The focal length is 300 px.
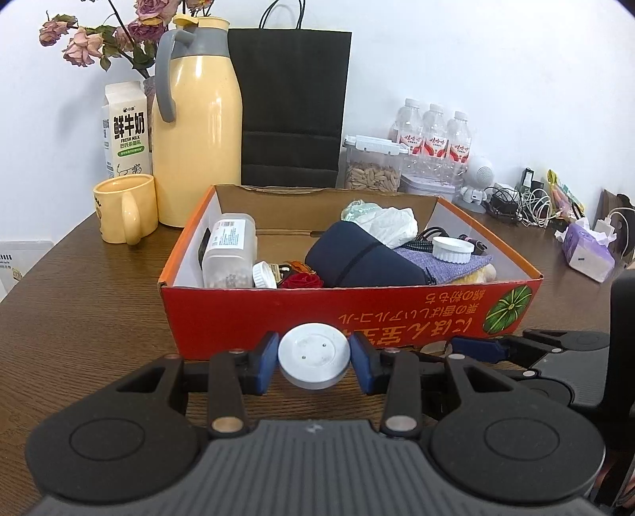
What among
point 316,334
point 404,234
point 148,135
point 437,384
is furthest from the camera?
point 148,135

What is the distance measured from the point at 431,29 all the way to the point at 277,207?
22.19 inches

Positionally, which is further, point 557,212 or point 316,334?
point 557,212

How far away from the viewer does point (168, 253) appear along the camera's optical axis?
34.3cm

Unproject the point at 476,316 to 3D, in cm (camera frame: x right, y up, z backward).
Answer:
(14.1, -4.5, -23.0)

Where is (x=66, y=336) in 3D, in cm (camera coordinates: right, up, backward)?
(-23.3, -6.7, -19.9)

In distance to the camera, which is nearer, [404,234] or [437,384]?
[437,384]

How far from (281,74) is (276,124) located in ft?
0.310

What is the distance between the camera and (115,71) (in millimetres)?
453

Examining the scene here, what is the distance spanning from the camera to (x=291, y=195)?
1.261 feet

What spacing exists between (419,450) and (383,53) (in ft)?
2.257

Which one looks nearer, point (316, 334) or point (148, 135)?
point (316, 334)

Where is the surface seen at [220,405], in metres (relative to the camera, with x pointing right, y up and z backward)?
(-0.024, -0.035, -0.066)

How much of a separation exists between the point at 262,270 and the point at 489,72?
0.736 meters

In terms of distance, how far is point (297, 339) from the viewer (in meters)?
0.150

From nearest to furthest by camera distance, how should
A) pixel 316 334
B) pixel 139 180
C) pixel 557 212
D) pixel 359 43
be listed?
1. pixel 316 334
2. pixel 139 180
3. pixel 359 43
4. pixel 557 212

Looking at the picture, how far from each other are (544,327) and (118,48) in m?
0.778

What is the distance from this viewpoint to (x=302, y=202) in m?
0.392

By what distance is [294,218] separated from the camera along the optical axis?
0.402 m

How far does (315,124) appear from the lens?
1.586ft

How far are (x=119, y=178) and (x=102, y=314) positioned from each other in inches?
10.01

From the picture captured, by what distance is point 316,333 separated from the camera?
0.153 meters

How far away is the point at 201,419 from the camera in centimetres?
16.2
